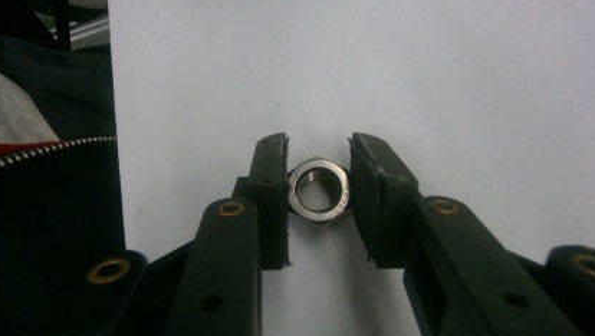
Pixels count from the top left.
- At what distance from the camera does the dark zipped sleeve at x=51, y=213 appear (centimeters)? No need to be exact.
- 13 cm
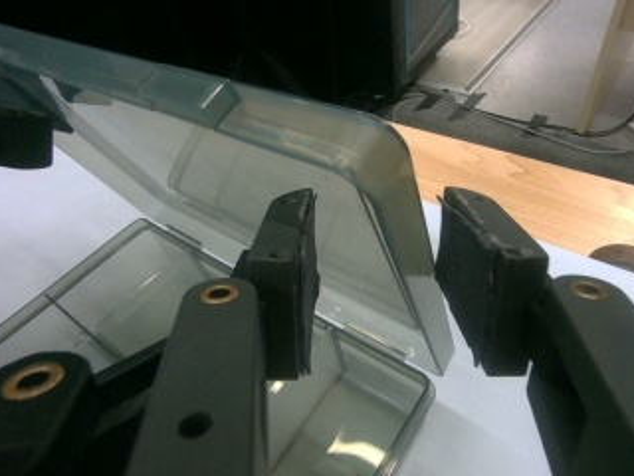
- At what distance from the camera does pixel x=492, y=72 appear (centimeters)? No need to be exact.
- 172 cm
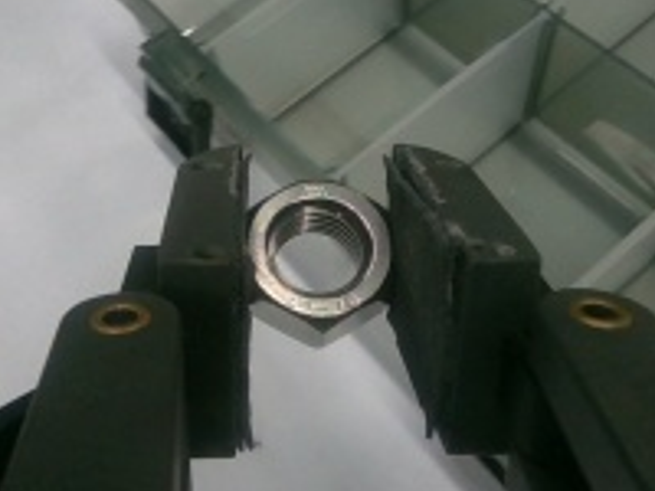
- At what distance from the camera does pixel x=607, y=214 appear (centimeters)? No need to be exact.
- 18 cm
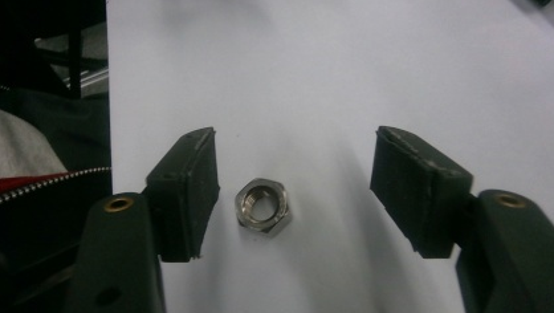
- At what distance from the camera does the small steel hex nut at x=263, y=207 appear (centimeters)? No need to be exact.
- 12 cm
